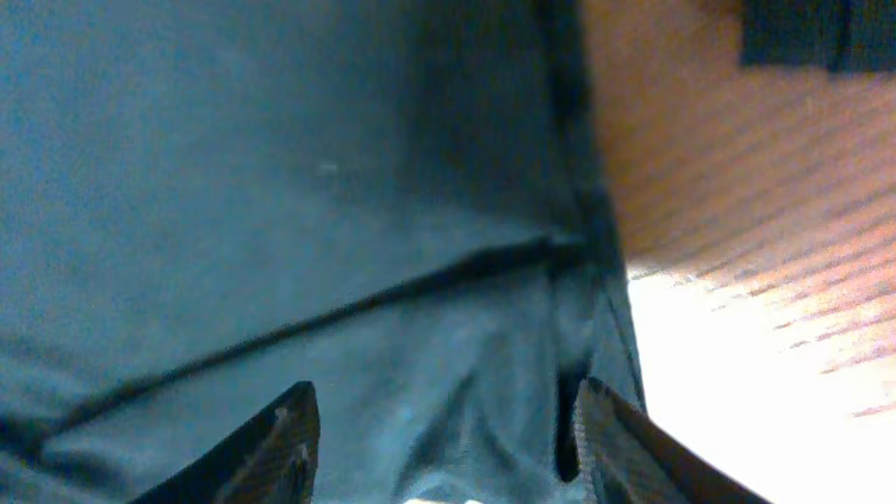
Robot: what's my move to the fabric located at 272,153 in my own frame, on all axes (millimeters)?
Should be 52 millimeters left, 41 millimeters up and 64 millimeters forward.
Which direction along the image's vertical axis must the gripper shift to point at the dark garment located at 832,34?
Up, as the camera sees it.
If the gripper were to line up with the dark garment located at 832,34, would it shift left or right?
The answer is right.
